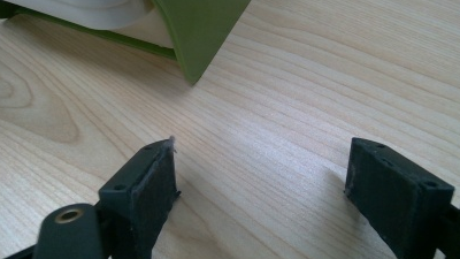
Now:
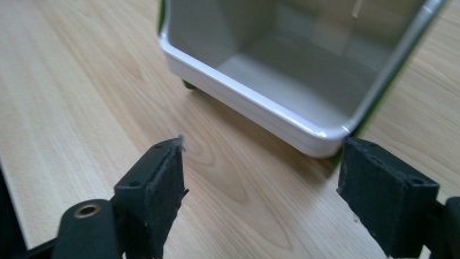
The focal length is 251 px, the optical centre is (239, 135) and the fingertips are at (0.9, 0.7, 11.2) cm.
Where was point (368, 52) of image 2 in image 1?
out of view
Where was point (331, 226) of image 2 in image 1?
[196, 141]
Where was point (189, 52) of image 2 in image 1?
out of view
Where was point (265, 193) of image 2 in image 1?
[104, 123]
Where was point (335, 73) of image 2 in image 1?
out of view
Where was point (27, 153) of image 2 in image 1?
out of view
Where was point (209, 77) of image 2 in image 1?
out of view
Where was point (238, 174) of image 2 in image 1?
[68, 108]
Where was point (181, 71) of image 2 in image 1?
out of view
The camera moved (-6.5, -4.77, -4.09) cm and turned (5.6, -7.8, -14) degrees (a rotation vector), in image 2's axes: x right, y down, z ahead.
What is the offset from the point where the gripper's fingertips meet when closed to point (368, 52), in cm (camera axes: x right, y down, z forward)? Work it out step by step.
In image 1: out of view, so can't triangulate
Estimated depth ≈ 23.0 cm
Right of the camera = (x - centre x) * depth / focal length = (368 - 239) * 23.0 / 251 = 11.8 cm
Down from the camera = (y - centre y) * depth / focal length = (52 - 135) * 23.0 / 251 = -7.6 cm
Offset = (right, down, depth) - fingertips = (11.8, -7.6, 23.0) - (0.9, 0.7, 11.2) = (10.9, -8.3, 11.8) cm
Between the fingers? no
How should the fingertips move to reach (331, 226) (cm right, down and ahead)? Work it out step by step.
In image 1: (196, 141)
Lens distortion: small
Without the rotation = (196, 141) rotated by (-5.6, 7.8, 14) degrees = (227, 159)
Parallax in x = 227 - 331 = -104 px
Pixels from centre = 227 - 239 = -12 px
Depth = (focal length * move right - pixels from centre * move ahead) / parallax = (251 * (-6.5) - (-12) * (-4.09)) / (-104) = (-1631.5 - 49.08) / (-104) = -1680.58 / (-104) = 16.2 cm
Right of the camera = (x - centre x) * depth / focal length = (331 - 239) * 16.2 / 251 = 5.9 cm
Down from the camera = (y - centre y) * depth / focal length = (226 - 135) * 16.2 / 251 = 5.9 cm
Offset = (right, down, depth) - fingertips = (5.9, 5.9, 16.2) - (0.9, 0.7, 11.2) = (5.0, 5.2, 5.0) cm
Between the fingers? no
